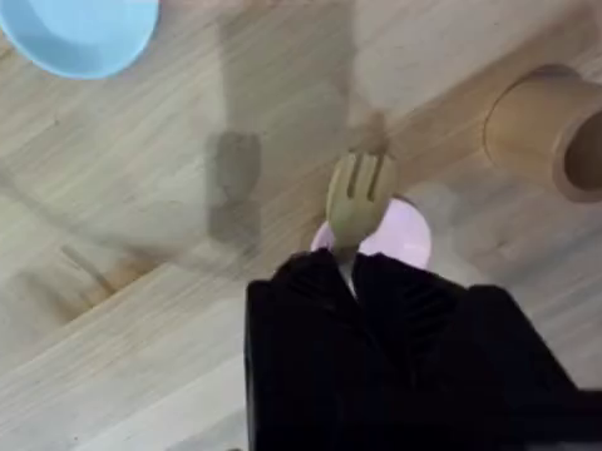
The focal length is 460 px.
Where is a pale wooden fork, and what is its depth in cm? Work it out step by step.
Pixel: (358, 199)
Endpoints: (348, 247), (369, 152)
Size in pixels = √((369 - 348)² + (247 - 152)²) = 97 px
Real size ≈ 4.1 cm
Depth = focal length · real size / size in pixels = 460 · 4.1 / 97 = 19.4 cm
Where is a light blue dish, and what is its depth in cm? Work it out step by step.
Pixel: (75, 25)
Endpoints: (9, 40), (148, 40)
Size in pixels = 148 - 9 = 139 px
Real size ≈ 6.7 cm
Depth = focal length · real size / size in pixels = 460 · 6.7 / 139 = 22.2 cm
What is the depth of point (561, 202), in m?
0.303
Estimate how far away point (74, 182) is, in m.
0.266
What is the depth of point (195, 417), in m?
0.350
